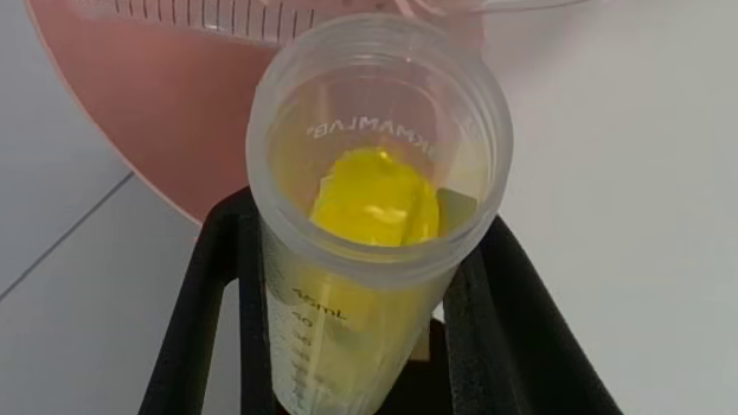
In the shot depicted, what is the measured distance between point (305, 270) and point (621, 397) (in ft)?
0.917

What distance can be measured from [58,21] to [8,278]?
0.183 meters

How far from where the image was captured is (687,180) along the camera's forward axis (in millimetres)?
253

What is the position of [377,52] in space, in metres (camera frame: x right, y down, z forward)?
(0.001, -0.021, 0.104)

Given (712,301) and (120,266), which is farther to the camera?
(120,266)

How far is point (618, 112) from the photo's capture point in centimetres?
25.0

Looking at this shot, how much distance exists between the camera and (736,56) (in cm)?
21.9

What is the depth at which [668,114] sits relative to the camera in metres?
0.241

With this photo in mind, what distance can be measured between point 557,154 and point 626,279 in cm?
5.9

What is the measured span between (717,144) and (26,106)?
0.929ft

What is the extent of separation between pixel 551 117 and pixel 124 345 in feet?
1.187

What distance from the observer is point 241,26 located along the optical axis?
0.232 meters

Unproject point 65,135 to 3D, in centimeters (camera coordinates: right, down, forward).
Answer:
(-15.3, -3.6, 37.4)

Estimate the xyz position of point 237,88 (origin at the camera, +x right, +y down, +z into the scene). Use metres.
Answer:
(-0.050, -0.045, 0.287)

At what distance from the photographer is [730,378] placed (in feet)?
0.992

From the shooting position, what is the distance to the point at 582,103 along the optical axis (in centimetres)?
25.4

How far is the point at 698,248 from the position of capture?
10.55 inches

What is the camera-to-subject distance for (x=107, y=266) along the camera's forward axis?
45.5 cm

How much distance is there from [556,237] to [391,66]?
8.15 inches
